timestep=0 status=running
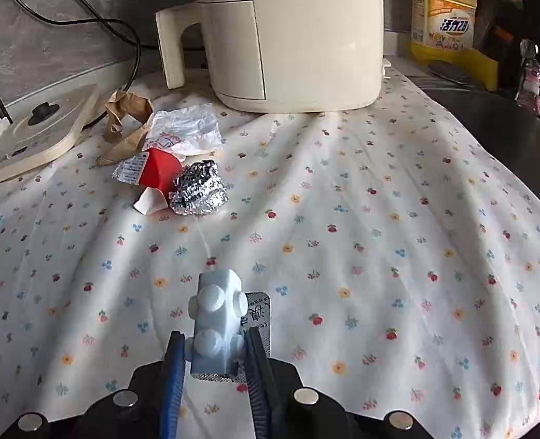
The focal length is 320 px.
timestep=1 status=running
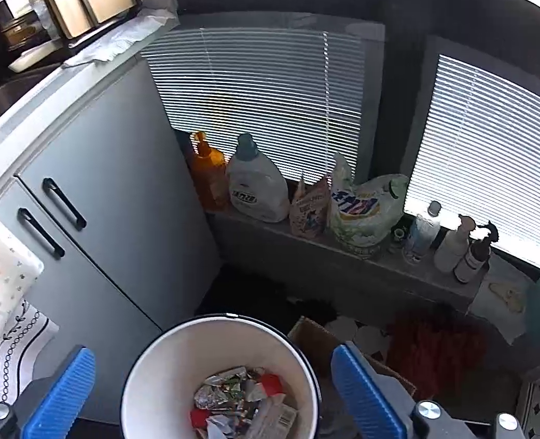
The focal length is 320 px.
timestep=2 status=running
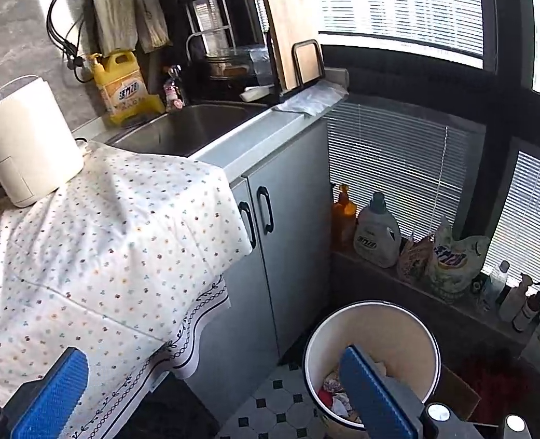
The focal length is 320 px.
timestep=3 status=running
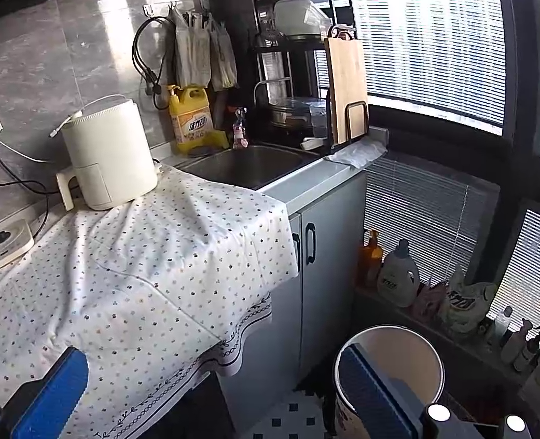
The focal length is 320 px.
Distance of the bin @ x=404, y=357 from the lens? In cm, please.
65.9
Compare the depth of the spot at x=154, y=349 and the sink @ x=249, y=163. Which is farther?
sink @ x=249, y=163
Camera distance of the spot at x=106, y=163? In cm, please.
69.0
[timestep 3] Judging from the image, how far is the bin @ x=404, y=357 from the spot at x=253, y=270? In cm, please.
42.2
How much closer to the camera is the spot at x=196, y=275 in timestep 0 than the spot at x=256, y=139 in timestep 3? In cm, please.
88.1
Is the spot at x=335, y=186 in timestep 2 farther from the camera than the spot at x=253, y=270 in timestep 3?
yes
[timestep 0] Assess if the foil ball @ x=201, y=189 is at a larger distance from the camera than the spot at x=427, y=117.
no
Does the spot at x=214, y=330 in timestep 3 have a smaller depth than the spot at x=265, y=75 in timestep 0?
no
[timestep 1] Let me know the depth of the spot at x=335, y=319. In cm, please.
107.0
